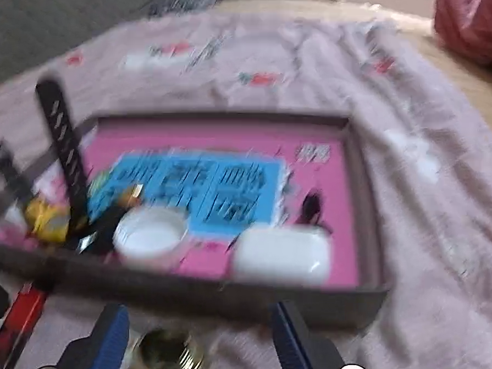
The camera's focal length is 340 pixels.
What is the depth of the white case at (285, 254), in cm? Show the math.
True size ≈ 5.8 cm
Edge pixels: (234, 250), (331, 258)
Size in the image = √((331 − 234)² + (258 − 250)²) = 97 px
Distance from the camera = focal length × true size / size in the image = 340 × 5.8 / 97 = 20.3 cm
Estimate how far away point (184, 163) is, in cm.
32.5
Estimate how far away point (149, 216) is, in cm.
24.4
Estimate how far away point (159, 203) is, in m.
0.277
